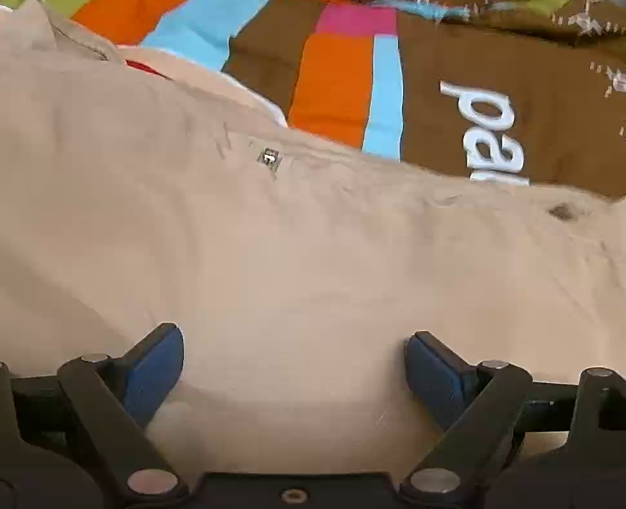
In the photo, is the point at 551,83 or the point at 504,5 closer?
the point at 551,83

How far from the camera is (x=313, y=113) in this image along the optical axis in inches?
14.03

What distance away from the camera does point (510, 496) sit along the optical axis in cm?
5.3

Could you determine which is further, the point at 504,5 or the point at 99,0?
the point at 504,5

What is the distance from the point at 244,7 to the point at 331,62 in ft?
0.519

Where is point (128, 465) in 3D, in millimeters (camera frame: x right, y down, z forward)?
(-25, 29, 58)

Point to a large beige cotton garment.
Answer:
(135, 208)

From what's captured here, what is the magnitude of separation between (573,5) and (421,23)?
0.601 feet

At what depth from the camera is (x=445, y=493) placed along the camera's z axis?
0.182 ft

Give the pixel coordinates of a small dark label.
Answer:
(268, 159)

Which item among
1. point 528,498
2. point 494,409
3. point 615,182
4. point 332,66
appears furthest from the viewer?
point 332,66

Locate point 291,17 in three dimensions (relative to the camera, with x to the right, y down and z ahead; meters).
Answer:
(-0.022, -0.252, 0.475)

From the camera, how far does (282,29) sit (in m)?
0.443

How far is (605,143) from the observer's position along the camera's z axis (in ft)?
1.177

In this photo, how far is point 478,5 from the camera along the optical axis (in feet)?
1.696

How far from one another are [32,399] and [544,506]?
0.272 ft

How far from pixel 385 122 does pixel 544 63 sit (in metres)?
0.213

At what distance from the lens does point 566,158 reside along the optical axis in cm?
35.6

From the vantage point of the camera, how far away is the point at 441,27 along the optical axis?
49.6cm
